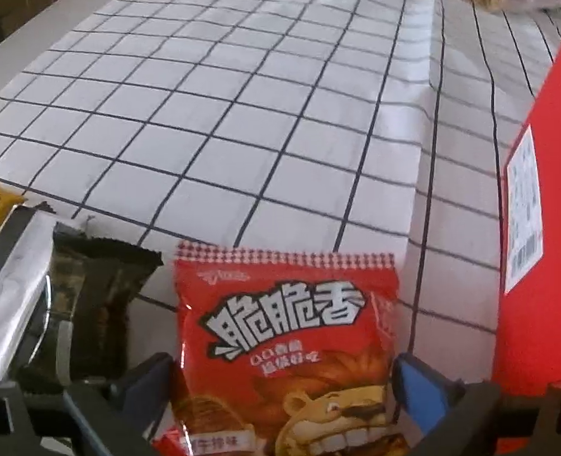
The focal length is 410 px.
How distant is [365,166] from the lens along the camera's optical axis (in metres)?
0.242

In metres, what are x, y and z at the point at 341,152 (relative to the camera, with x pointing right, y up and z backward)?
(0.037, 0.046, -0.248)

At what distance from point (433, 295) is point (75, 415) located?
0.167 metres

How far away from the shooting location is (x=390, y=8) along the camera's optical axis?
0.390m

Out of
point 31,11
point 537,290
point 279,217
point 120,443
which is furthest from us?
point 31,11

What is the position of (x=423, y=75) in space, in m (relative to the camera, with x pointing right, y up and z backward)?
(0.111, 0.122, -0.299)

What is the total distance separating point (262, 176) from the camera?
232 millimetres

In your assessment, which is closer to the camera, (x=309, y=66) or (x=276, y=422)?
(x=276, y=422)

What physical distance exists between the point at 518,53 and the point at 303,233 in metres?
0.354

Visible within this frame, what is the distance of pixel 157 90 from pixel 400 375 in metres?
0.253

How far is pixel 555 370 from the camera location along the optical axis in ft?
0.370

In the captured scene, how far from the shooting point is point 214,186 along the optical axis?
8.93 inches

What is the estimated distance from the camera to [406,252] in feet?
0.666

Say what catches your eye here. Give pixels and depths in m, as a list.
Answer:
- red snack bag [288,346]: 0.129 m

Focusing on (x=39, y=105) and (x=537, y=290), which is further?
(x=39, y=105)

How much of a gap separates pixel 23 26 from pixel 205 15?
23.3 centimetres

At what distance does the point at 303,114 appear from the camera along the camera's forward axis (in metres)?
0.268

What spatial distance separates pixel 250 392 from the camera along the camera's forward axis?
0.393 ft
